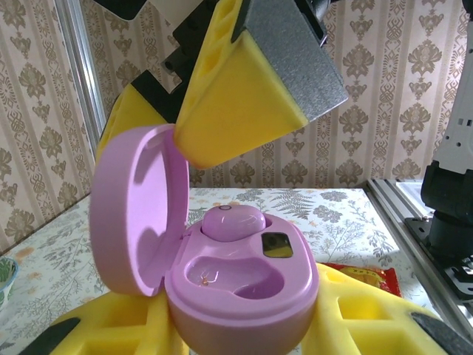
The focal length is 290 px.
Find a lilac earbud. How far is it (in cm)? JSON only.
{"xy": [225, 223], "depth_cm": 8.8}
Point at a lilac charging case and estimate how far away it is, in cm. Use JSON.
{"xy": [240, 301], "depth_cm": 6.0}
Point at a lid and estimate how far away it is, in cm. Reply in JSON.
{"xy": [138, 214], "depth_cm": 7.1}
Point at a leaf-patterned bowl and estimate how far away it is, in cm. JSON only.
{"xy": [12, 271], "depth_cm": 40.6}
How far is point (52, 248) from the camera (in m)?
0.537
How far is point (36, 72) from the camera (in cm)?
62.0
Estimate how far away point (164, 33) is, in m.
0.692
